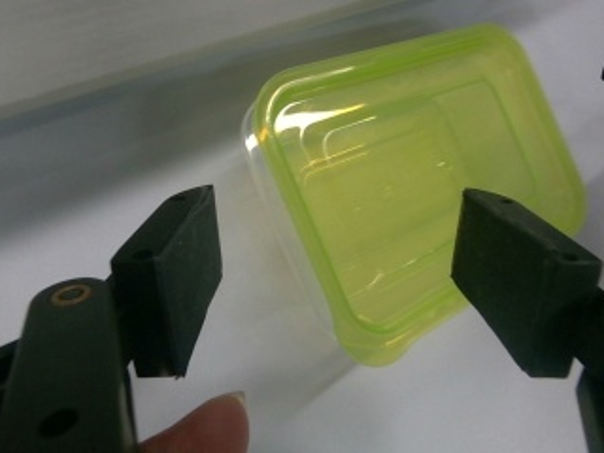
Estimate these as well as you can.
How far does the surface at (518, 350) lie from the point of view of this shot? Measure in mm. 84 mm.
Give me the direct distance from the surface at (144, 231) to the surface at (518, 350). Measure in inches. 3.2 in.
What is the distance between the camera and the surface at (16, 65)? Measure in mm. 150 mm.
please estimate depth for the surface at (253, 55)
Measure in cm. 20.2 cm.
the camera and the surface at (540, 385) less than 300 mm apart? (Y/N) Y.
